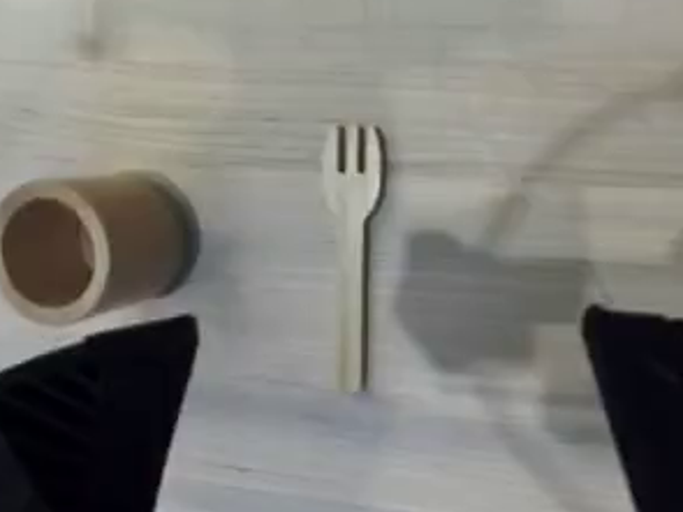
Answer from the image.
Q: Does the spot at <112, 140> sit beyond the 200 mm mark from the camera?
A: Yes.
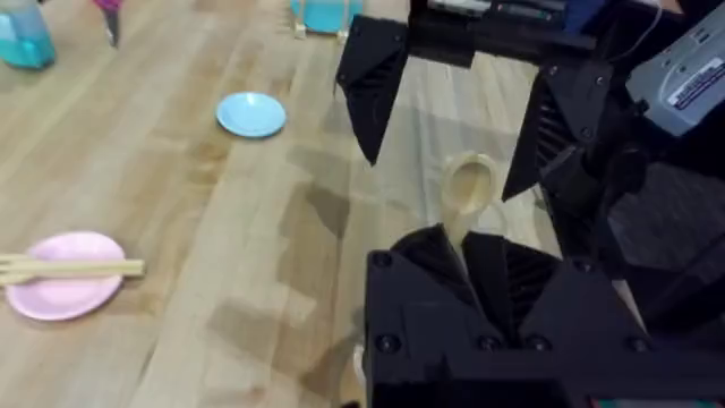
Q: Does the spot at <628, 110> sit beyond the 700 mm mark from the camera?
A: No.
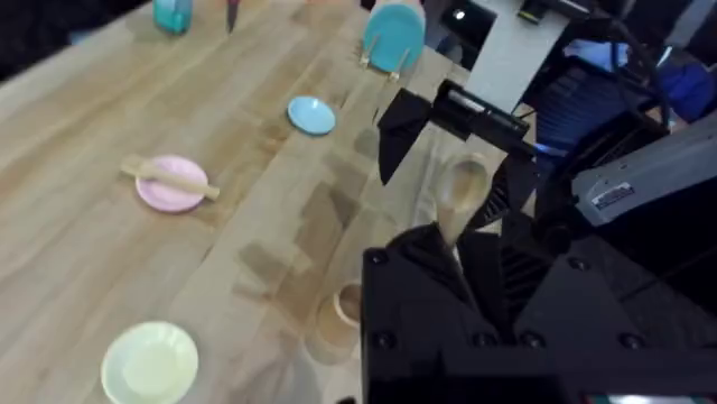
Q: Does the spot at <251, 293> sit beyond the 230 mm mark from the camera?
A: Yes.
